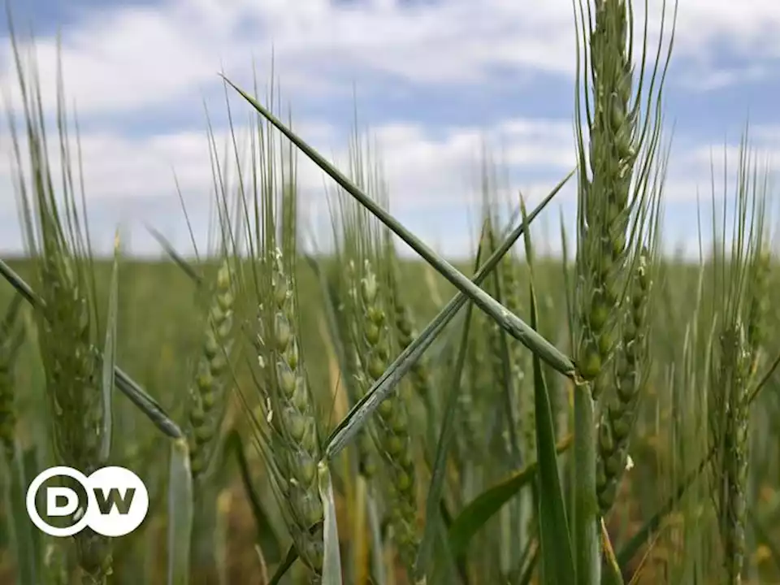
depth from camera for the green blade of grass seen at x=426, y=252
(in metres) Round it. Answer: 0.34 metres
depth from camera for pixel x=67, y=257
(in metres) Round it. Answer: 0.39 metres
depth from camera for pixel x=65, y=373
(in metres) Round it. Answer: 0.39 metres
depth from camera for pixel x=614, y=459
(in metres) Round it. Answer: 0.39 metres
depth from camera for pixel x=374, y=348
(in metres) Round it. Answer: 0.42 metres
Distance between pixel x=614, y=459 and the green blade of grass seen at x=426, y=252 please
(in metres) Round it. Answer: 0.10 metres
